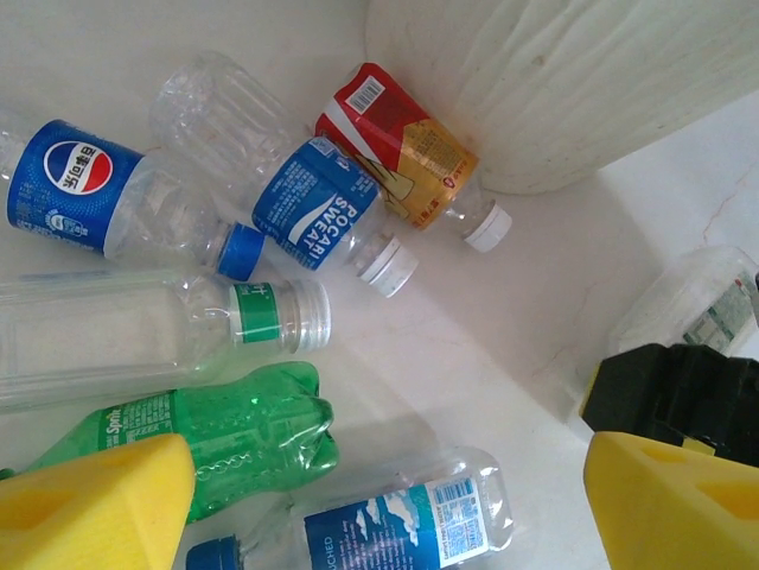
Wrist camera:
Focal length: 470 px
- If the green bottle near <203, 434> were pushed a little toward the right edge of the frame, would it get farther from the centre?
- no
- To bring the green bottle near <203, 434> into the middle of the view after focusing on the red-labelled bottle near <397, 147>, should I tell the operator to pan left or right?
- left
